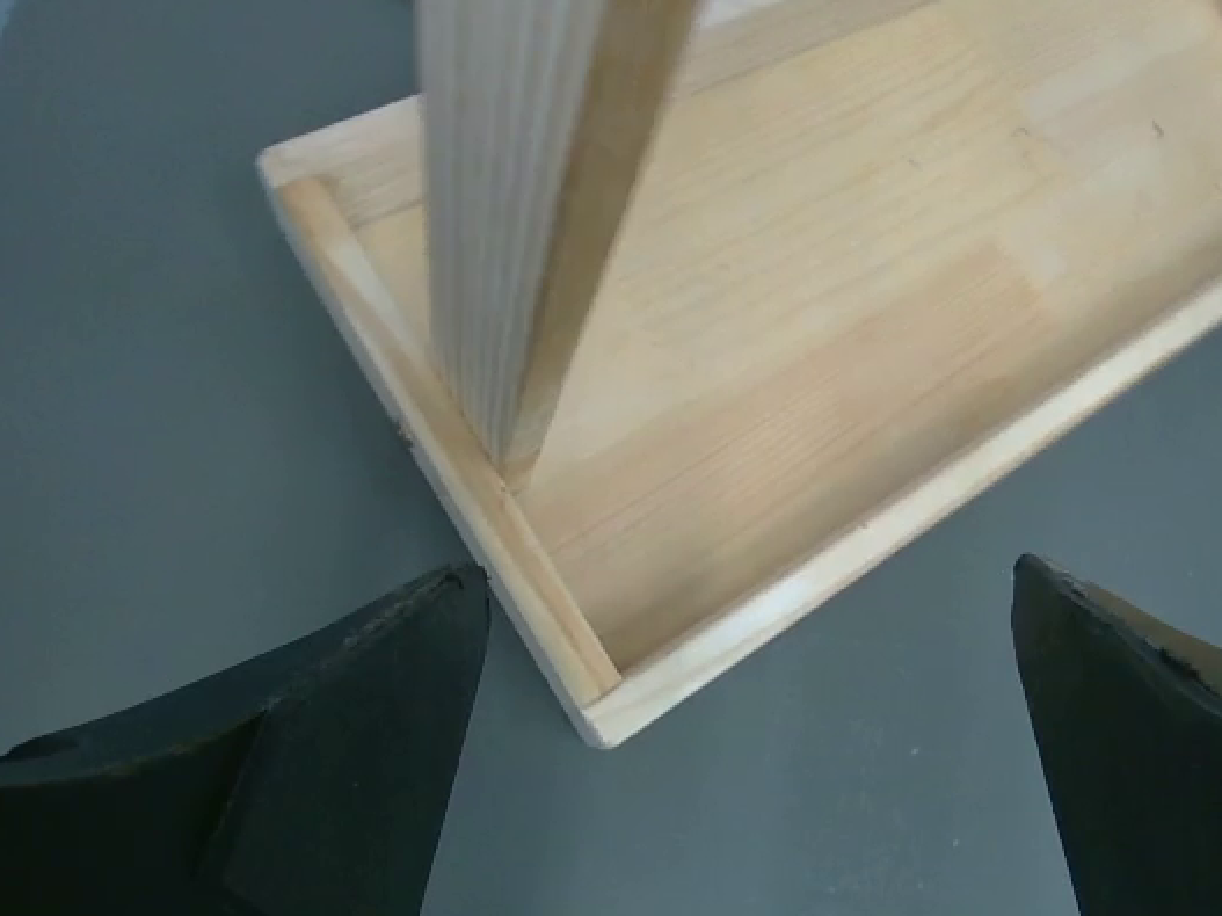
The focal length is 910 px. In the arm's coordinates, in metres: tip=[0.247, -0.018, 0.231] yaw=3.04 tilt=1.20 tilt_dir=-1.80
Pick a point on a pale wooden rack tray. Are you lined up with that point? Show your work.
Pale wooden rack tray: pixel (968, 158)
Spot straight below the gripper: (598, 664)
Offset right in the image ≈ 0.182 m
Offset up in the image ≈ 0.260 m
Image right, in the arm's axes = (cos(yaw), sin(yaw)) = (cos(3.04), sin(3.04)) = (-0.995, 0.101)
Image up, in the arm's axes = (-sin(yaw), cos(yaw)) = (-0.101, -0.995)
Move = offset right × image right + offset up × image up = 0.182 × (-0.995, 0.101) + 0.260 × (-0.101, -0.995) = (-0.207, -0.240) m
Goal = tip + move = (0.247, -0.018) + (-0.207, -0.240) = (0.040, -0.258) m
Length of the move = √((-0.207)² + (-0.240)²) = 0.317 m
Lined up (within 0.02 m)? 0.317 ≥ 0.02, so no
